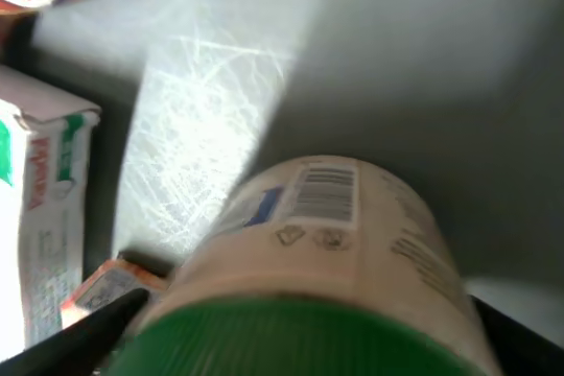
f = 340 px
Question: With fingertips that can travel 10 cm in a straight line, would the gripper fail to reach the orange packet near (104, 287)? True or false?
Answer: False.

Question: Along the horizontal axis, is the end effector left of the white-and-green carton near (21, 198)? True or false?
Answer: False.

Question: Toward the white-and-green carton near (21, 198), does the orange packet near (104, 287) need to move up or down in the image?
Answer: Up.

